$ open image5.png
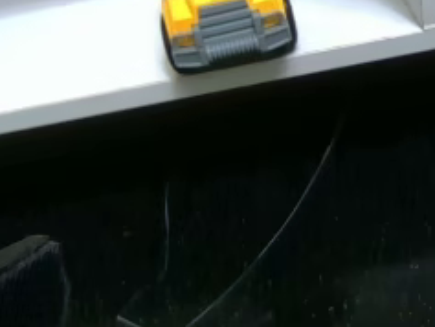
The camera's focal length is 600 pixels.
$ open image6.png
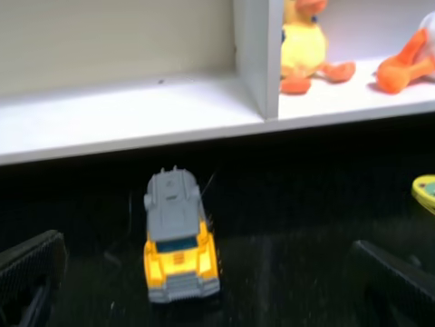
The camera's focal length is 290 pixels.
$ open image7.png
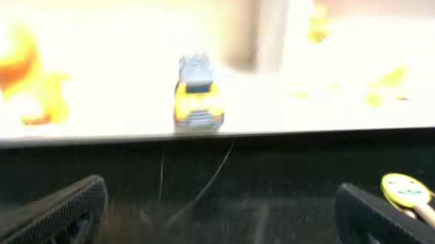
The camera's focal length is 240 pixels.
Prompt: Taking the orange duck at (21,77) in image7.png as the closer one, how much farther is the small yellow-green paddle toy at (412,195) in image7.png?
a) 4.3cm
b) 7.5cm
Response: a

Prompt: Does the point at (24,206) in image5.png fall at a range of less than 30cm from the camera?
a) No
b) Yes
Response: a

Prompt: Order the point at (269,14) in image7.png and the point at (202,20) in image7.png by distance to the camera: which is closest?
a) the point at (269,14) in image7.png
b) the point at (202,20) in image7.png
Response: a

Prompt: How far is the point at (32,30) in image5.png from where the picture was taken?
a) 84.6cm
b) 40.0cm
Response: b

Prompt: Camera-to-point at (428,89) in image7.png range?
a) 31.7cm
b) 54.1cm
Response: a

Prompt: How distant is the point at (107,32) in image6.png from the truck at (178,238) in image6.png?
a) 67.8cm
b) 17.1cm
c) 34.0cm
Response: c

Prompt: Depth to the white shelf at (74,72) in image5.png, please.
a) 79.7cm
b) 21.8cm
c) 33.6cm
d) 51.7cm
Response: c

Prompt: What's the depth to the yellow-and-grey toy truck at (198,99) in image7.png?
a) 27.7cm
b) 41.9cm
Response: a

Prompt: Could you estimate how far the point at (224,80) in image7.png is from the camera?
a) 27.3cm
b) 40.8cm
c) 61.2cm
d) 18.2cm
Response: b

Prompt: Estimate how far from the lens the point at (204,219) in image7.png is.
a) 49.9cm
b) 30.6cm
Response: b

